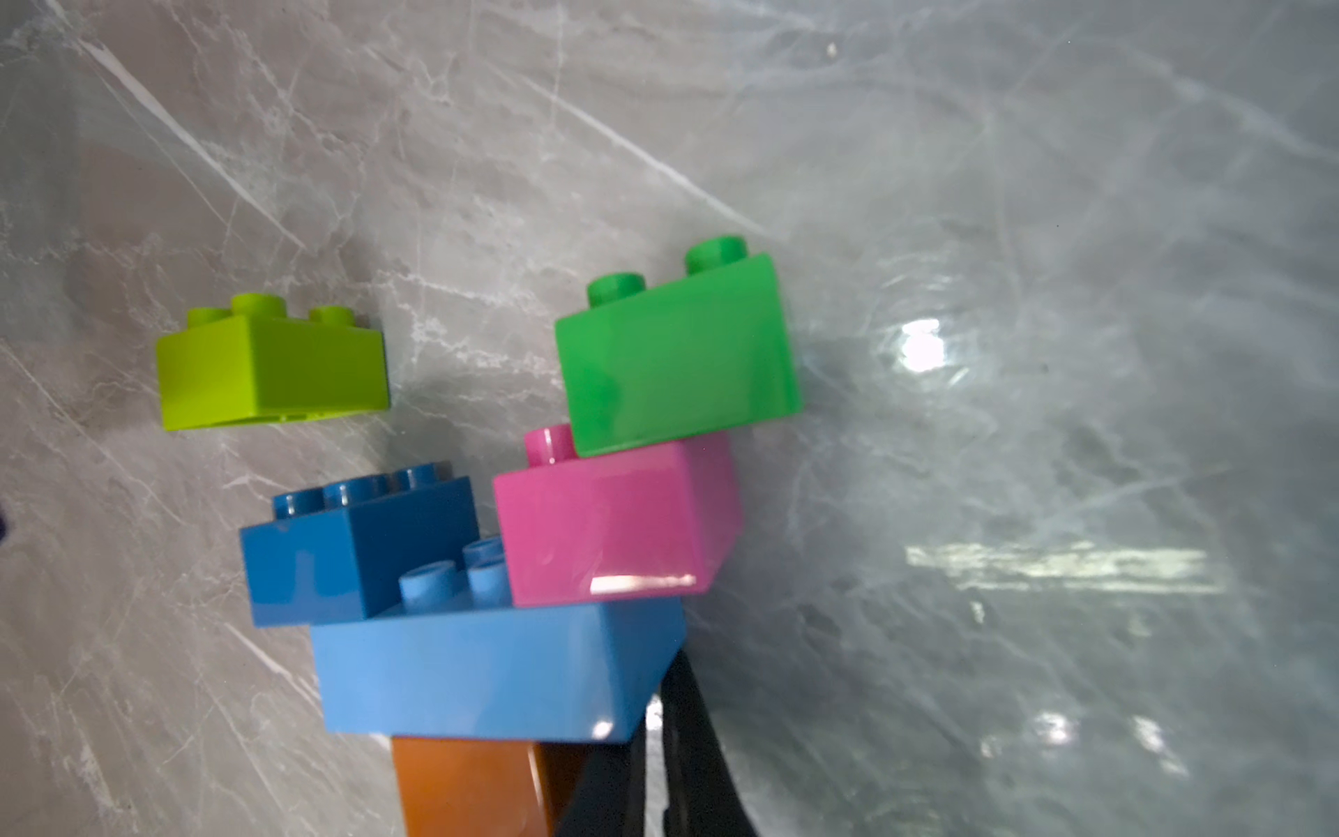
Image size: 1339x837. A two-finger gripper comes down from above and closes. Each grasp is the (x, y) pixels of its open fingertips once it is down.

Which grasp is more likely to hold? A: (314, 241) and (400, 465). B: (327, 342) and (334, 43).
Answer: A

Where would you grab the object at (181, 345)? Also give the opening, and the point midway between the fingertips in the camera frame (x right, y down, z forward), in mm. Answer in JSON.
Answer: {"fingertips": [[306, 263], [321, 465]], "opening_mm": 48, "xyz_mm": [-88, -11, 121]}

